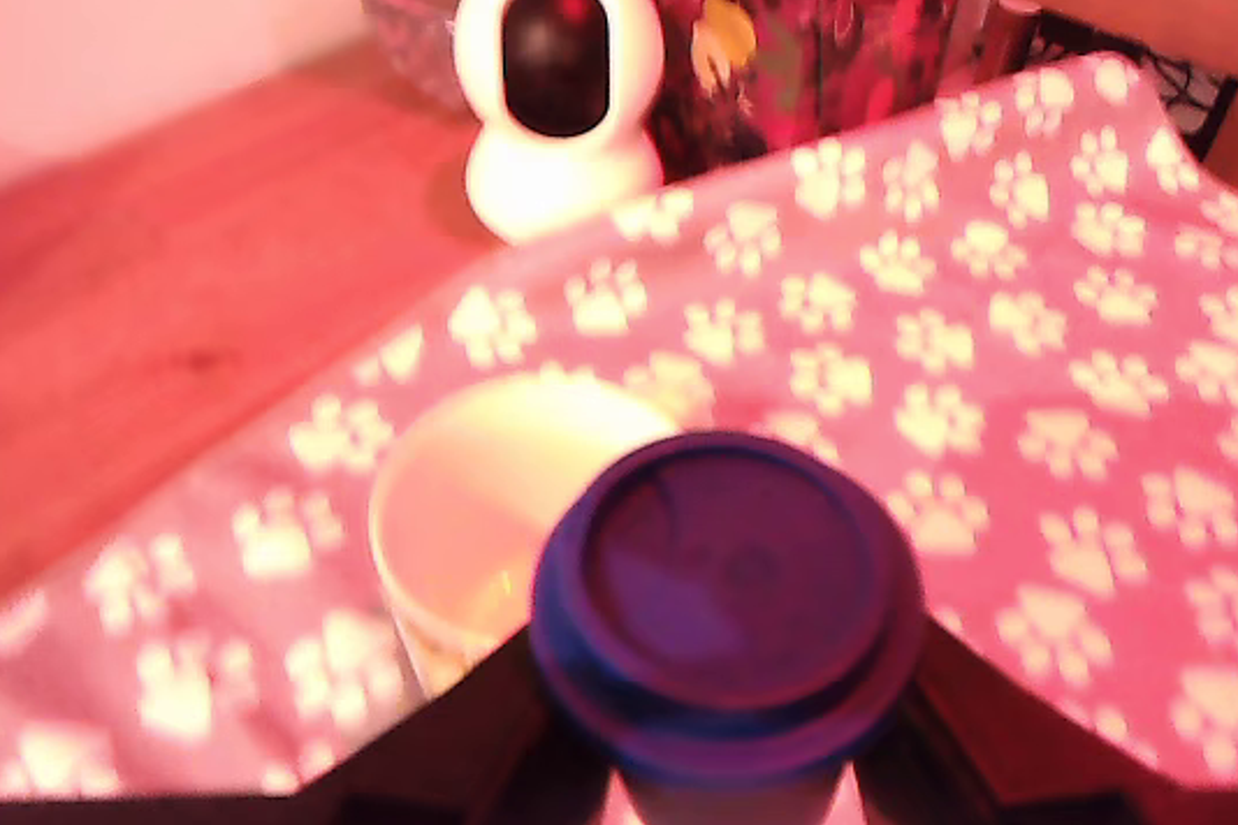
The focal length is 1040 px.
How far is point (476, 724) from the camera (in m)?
0.087
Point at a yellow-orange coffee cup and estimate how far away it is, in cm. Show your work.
Pixel: (432, 464)
Edges: (394, 616), (577, 382)
Apparent span = sqrt((577 - 394)**2 + (616 - 382)**2) = 297 px
Physical span ~ 7.8 cm
Distance from the camera = focal length * physical span / apparent span = 1040 * 7.8 / 297 = 27.3 cm
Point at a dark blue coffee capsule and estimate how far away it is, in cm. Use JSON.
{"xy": [726, 603], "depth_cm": 8.4}
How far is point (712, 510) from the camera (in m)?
0.090
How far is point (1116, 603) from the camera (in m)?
0.333
